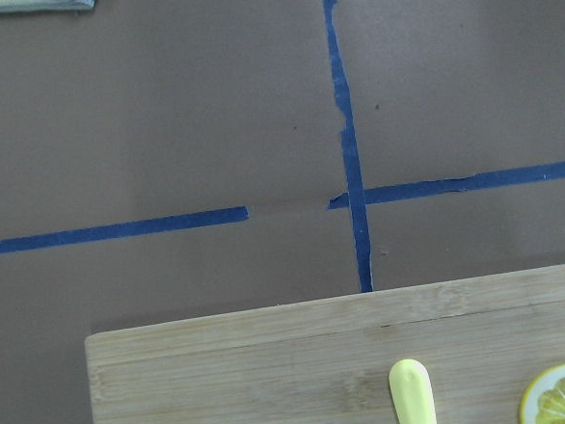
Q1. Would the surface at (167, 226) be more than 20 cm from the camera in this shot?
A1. Yes

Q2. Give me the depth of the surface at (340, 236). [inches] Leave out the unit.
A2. 11.4

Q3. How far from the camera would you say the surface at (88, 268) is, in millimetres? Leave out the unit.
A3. 314

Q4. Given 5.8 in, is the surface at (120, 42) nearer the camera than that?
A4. No

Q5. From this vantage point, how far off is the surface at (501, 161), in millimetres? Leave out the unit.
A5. 277

